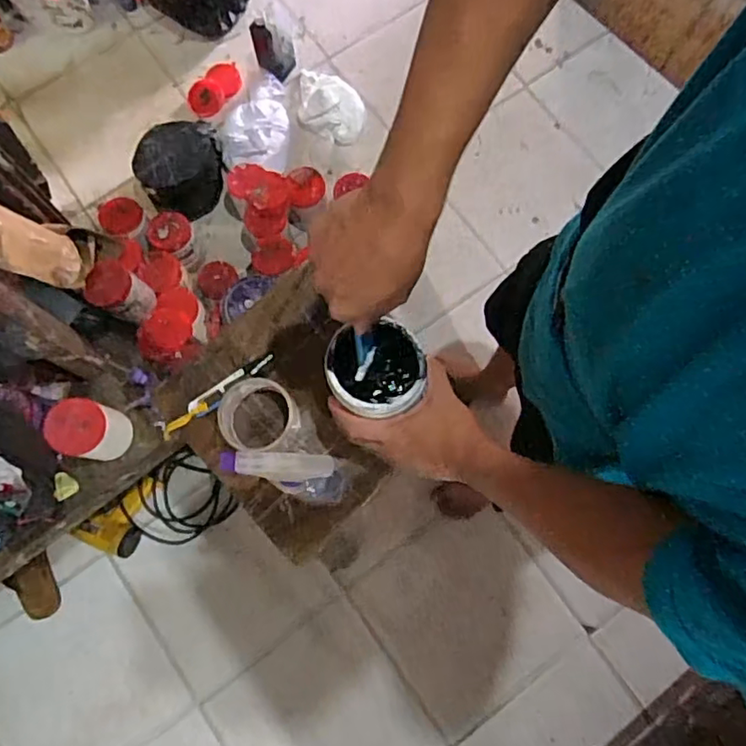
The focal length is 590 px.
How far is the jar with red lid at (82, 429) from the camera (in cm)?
112.8
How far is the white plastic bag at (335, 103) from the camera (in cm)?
162.4
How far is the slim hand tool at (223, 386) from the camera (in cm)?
71.9
